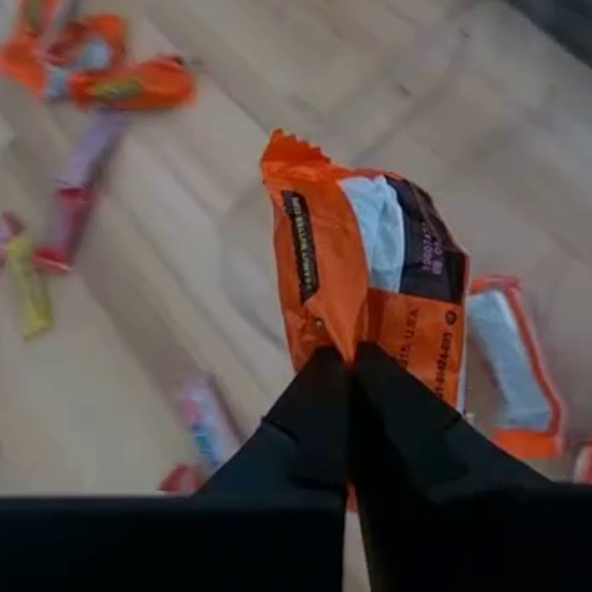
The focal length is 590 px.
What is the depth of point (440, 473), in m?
0.061
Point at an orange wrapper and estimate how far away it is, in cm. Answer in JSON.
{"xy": [147, 85], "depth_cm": 34.2}
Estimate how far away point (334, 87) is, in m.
0.318
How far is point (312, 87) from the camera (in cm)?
32.3
